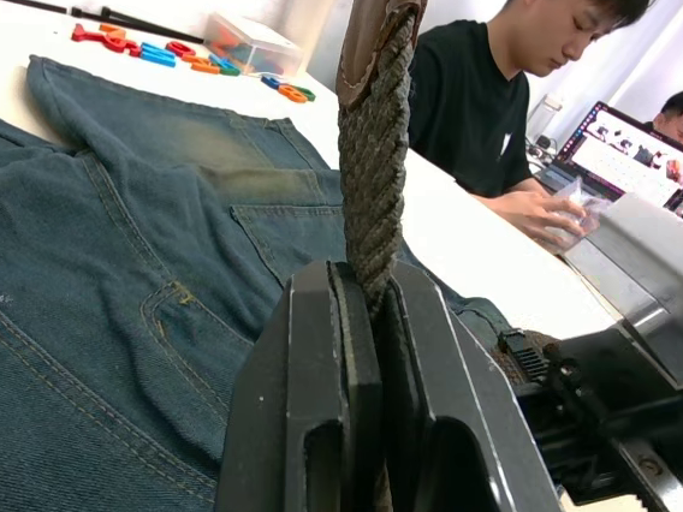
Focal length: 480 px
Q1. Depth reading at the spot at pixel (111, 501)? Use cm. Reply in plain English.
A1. It's about 16.2 cm away.

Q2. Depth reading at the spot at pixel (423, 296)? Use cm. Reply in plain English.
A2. It's about 7.2 cm away.

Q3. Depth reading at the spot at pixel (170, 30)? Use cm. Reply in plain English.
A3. It's about 66.1 cm away.

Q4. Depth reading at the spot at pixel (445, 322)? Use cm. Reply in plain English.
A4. It's about 6.8 cm away.

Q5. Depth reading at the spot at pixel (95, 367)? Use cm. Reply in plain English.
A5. It's about 20.2 cm away.

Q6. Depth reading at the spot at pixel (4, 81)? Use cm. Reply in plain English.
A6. It's about 36.3 cm away.

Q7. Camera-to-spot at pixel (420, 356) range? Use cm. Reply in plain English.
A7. The spot at pixel (420, 356) sits about 6.2 cm away.

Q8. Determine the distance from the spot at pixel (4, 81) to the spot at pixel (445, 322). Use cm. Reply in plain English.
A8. Straight line: 43.7 cm.

